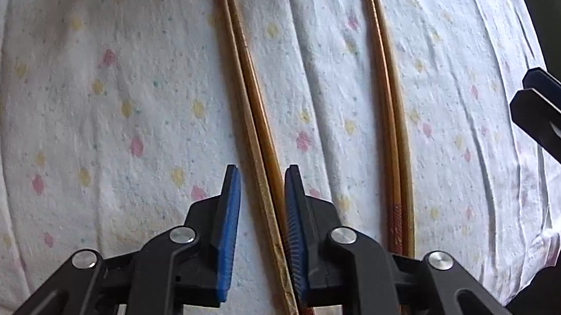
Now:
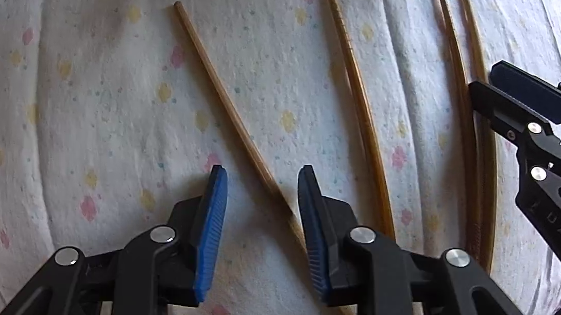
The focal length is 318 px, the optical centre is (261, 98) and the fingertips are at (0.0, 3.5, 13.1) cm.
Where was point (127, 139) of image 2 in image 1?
[68, 125]
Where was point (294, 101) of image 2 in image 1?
[204, 92]
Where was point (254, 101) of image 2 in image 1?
[169, 93]
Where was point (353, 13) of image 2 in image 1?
[259, 15]
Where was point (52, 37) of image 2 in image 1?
[12, 43]
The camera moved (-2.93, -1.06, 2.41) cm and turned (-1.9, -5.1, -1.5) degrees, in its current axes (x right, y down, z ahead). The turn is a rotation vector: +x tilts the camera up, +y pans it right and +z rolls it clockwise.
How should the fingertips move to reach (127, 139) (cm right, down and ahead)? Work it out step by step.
Match in image 1: (68, 125)
Lens distortion: large, but it has little effect on this depth
With the camera's turn undone = (68, 125) rotated by (1.9, 5.1, 1.5) degrees = (105, 109)
Parallax in y = 109 - 139 = -30 px
Pixels from centre = 109 - 98 = 11 px
Depth = (focal length × move down - pixels from centre × move ahead) / parallax = (318 × (-1.06) - 11 × 2.41) / (-30) = (-337.08 - 26.51) / (-30) = -363.59 / (-30) = 12.1 cm
Right of the camera ≈ -5.5 cm
Down from the camera ≈ 1.7 cm
Offset = (right, down, depth) - fingertips = (-5.5, 1.7, 12.1) - (0.0, 3.5, 13.1) = (-5.5, -1.8, -1.0) cm
Is that point where the fingertips would close? no
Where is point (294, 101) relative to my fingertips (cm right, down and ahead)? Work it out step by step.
Match in image 1: (204, 92)
Lens distortion: small
With the camera's turn undone = (204, 92) rotated by (1.9, 5.1, 1.5) degrees = (233, 80)
Parallax in x = 233 - 294 = -61 px
Pixels from centre = 233 - 261 = -28 px
Depth = (focal length × move right - pixels from centre × move ahead) / parallax = (318 × (-2.93) - (-28) × 2.41) / (-61) = (-931.74 - (-67.48)) / (-61) = -864.26 / (-61) = 14.2 cm
Right of the camera = (x - centre x) × depth / focal length = (294 - 261) × 14.2 / 318 = 1.5 cm
Down from the camera = (y - centre y) × depth / focal length = (101 - 98) × 14.2 / 318 = 0.1 cm
Offset = (right, down, depth) - fingertips = (1.5, 0.1, 14.2) - (0.0, 3.5, 13.1) = (1.5, -3.4, 1.1) cm
Is that point where the fingertips would close? no
